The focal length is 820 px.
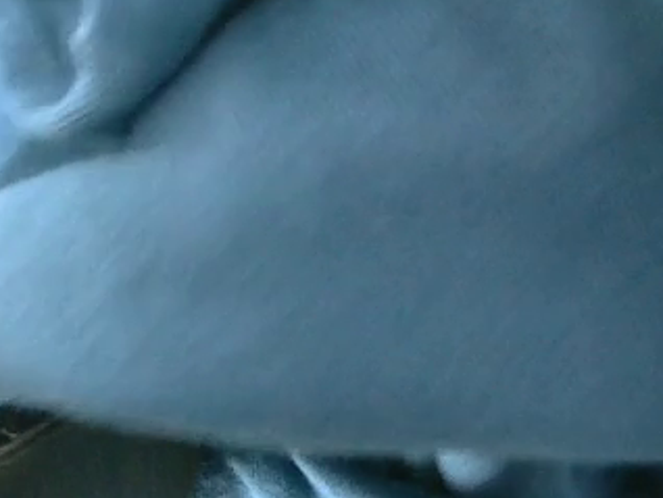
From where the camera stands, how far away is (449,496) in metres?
0.106

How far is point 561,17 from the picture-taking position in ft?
0.257

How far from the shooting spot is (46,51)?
0.097 metres

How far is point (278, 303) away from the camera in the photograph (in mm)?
80

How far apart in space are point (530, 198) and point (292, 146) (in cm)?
2.4

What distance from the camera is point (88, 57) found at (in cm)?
8.8

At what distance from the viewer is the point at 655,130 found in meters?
0.080

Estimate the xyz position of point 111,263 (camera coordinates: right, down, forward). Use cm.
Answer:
(-2.1, 0.1, 8.3)

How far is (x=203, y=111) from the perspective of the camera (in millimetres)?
85

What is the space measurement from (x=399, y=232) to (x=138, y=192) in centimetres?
2.6

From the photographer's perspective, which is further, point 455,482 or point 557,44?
point 455,482

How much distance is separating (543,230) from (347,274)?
20mm

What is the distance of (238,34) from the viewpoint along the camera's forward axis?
8.5cm

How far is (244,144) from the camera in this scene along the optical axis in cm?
8.2

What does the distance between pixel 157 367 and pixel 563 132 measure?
4.5 centimetres

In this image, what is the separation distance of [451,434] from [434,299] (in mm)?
13

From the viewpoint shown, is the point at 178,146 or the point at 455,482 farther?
the point at 455,482

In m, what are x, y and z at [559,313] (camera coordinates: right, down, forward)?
(0.023, 0.006, 0.080)

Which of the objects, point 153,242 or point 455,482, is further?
point 455,482

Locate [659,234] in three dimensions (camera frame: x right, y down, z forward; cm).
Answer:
(3.4, -0.1, 8.0)

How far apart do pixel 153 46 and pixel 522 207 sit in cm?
4.1
